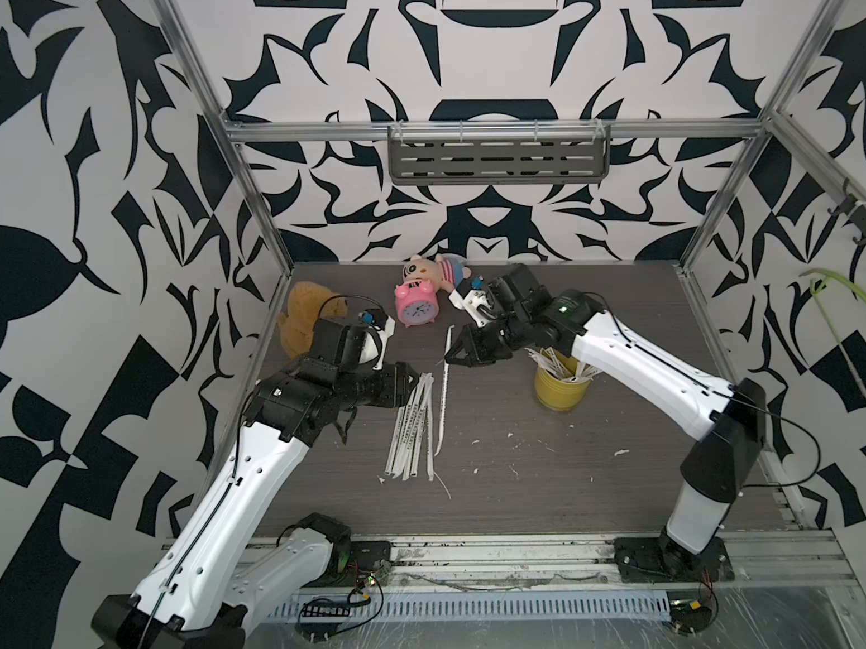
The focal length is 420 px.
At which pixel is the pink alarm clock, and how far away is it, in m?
(416, 301), 1.043 m
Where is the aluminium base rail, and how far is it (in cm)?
(779, 561), 77.5 cm
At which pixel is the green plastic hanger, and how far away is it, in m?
(816, 285), 0.797 m
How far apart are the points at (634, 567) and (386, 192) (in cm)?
97.3
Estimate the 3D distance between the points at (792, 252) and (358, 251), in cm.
106.3
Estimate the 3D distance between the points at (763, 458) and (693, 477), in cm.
55.6
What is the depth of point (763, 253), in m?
0.968
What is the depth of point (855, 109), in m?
0.738
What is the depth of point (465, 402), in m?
0.960
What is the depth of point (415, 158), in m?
1.021
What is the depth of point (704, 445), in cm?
45.8
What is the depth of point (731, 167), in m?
1.034
